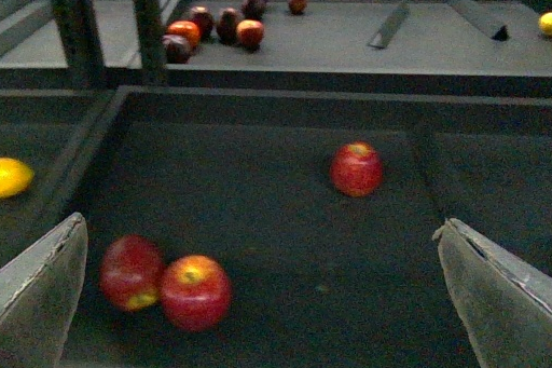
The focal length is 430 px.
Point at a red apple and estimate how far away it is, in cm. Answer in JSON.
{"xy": [195, 284], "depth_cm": 48.5}
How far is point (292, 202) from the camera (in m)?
0.700
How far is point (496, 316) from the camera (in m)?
0.080
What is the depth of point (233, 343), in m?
0.498
